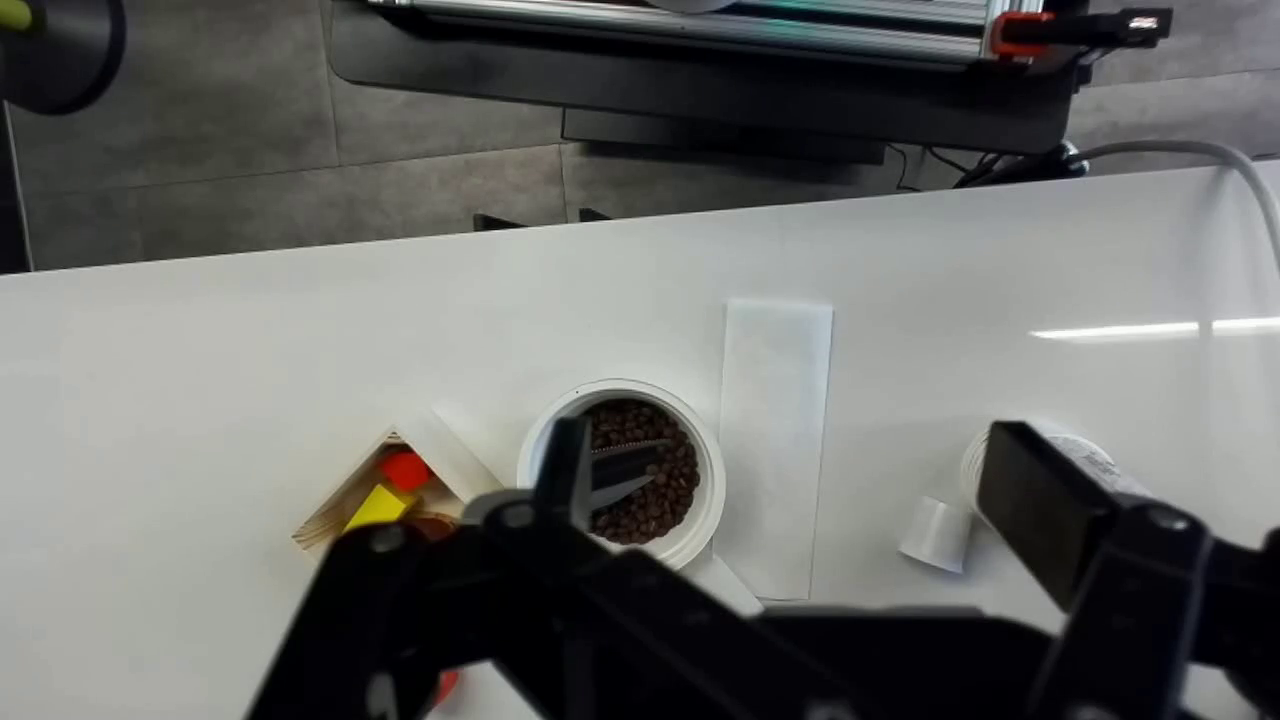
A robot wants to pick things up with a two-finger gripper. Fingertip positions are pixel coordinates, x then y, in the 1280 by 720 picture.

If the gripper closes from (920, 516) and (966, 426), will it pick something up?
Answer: No

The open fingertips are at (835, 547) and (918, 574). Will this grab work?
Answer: No

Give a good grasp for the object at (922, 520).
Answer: [[897, 513], [980, 545]]

